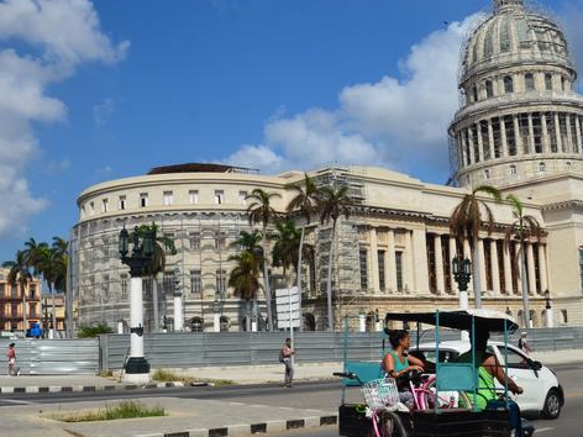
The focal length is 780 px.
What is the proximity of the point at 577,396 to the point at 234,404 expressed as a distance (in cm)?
813

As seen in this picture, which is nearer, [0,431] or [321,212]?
[0,431]

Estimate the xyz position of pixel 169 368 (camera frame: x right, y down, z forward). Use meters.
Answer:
(-5.21, 6.43, 33.38)

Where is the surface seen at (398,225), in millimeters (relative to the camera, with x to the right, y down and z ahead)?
(9960, 645, 73650)

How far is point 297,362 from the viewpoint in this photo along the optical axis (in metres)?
38.0

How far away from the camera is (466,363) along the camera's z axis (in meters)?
8.34

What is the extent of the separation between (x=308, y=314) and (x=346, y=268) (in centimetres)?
632

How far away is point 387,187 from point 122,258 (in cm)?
4649

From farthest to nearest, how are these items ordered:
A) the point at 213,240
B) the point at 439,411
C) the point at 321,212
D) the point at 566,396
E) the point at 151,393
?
the point at 213,240 > the point at 321,212 > the point at 151,393 > the point at 566,396 > the point at 439,411

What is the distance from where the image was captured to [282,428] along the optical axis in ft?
44.9

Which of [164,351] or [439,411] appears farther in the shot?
[164,351]

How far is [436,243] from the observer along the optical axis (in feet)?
258

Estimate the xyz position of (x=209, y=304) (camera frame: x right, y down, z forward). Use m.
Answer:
(-7.95, 8.31, 75.45)

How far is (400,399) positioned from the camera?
26.4 feet

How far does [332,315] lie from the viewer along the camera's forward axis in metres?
68.2

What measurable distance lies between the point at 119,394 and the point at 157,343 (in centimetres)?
955

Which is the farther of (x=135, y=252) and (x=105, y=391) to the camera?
(x=135, y=252)

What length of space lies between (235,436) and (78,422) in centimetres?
282

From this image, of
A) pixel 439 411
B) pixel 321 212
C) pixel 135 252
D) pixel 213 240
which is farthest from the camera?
pixel 213 240

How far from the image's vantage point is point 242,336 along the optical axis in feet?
119

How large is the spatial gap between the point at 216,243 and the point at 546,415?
63.2 meters

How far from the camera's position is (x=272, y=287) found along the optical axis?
250 ft

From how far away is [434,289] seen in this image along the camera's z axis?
256ft
